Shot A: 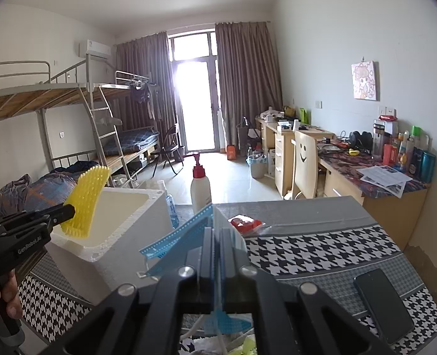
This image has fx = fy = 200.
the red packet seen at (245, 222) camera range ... 439 mm
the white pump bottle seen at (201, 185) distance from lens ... 392 mm
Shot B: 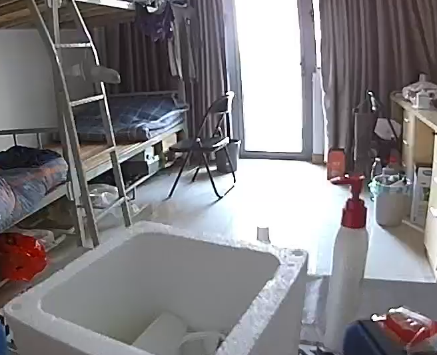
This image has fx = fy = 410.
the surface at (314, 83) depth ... 3764 mm
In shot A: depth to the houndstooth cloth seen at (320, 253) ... 344 mm
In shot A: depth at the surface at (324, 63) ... 1564 mm
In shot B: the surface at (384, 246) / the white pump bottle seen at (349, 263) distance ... 2065 mm
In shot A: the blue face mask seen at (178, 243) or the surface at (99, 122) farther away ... The surface at (99, 122)
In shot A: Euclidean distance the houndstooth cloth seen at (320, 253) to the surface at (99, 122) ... 2280 mm
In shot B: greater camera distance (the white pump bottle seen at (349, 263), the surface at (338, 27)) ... The surface at (338, 27)
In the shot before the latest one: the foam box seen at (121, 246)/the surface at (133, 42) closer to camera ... The foam box seen at (121, 246)
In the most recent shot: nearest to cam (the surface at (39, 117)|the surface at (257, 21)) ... The surface at (39, 117)
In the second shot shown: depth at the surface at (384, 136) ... 3012 mm
